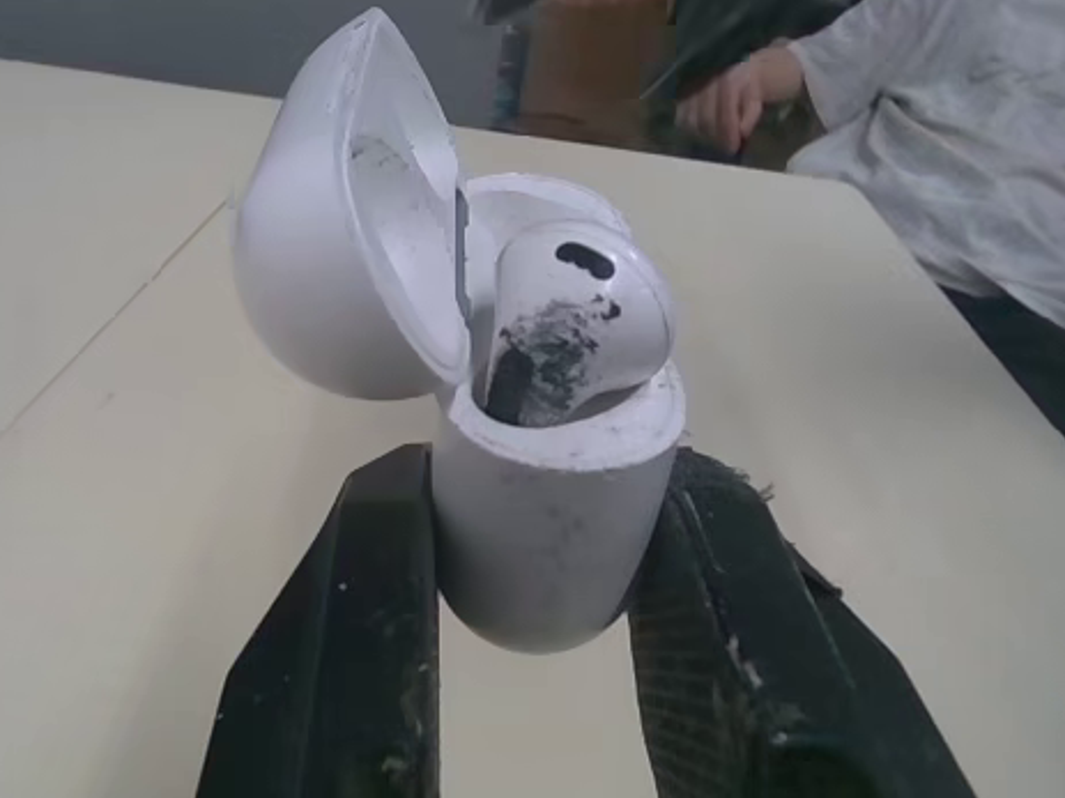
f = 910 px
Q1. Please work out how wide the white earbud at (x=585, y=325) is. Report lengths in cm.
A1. 1.4 cm.

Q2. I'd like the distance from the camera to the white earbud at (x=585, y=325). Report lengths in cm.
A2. 6.8 cm.

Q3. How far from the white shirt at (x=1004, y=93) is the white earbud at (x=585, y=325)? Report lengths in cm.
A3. 108.1 cm.

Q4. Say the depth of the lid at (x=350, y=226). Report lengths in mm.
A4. 61 mm.

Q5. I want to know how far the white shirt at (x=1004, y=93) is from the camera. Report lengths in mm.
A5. 938 mm.

